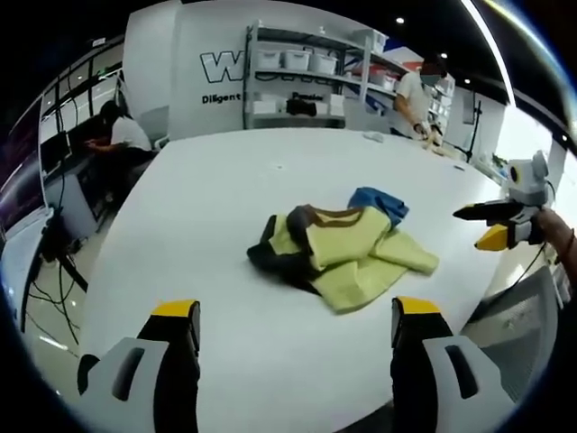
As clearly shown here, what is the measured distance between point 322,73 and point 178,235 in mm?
2342

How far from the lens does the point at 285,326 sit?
0.670 feet

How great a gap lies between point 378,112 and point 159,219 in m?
3.581

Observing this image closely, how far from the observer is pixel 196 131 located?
216.7 centimetres

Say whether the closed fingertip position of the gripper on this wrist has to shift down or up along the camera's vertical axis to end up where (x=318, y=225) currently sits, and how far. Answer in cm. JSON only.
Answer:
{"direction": "up", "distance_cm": 3.4}

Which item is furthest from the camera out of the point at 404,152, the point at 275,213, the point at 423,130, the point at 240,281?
the point at 423,130

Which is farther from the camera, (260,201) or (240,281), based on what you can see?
(260,201)

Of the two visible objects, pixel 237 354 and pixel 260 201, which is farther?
pixel 260 201

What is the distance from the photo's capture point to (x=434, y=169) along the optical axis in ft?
2.550

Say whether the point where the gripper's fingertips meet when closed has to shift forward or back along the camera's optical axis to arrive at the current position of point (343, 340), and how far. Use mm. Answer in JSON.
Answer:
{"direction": "forward", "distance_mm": 65}

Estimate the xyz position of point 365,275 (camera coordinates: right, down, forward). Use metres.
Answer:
(0.109, 0.088, 0.264)

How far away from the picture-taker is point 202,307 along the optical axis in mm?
211

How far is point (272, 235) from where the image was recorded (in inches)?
10.91

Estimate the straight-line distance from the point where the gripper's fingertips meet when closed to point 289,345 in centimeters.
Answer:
11.4

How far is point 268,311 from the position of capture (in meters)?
0.219

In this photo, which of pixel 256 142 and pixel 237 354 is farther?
pixel 256 142

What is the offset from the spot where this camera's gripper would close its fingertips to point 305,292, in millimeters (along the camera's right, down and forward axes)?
(19, 52, 120)

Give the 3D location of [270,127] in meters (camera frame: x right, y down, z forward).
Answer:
(-0.297, -1.211, 2.395)

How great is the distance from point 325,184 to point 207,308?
1.316 ft

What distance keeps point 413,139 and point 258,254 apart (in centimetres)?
180.3

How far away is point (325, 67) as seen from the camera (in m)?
1.762

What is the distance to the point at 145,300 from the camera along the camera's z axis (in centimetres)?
19.7

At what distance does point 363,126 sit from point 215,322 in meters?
1.896

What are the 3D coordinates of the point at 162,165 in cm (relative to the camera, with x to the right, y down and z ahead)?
(-48.6, -19.1, 57.7)

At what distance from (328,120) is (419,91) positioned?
5.357ft

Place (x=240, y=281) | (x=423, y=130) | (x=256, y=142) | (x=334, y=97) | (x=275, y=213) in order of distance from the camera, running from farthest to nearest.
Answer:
1. (x=334, y=97)
2. (x=423, y=130)
3. (x=256, y=142)
4. (x=275, y=213)
5. (x=240, y=281)

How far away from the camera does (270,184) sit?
47.7 centimetres
